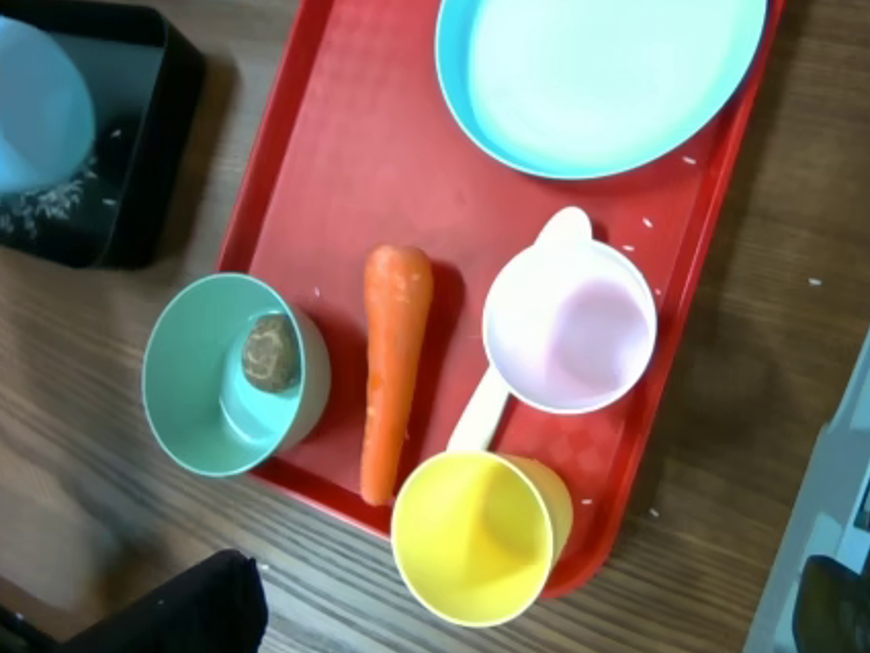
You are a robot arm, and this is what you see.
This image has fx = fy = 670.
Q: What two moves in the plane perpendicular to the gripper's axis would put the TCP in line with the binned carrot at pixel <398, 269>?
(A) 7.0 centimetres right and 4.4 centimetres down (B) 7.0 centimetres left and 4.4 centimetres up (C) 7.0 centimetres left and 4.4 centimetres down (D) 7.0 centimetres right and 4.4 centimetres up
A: C
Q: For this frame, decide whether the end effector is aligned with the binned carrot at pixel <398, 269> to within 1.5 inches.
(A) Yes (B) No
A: B
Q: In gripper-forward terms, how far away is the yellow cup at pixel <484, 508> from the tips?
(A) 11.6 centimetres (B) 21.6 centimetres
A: B
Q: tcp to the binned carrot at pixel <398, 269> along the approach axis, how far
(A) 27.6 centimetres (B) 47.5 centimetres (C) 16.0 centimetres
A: A
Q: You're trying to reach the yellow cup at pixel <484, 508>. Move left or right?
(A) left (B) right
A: A
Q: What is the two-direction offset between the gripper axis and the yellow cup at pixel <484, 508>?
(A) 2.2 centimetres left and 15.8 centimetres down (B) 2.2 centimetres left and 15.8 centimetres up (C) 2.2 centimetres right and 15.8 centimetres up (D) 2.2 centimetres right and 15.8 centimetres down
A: A
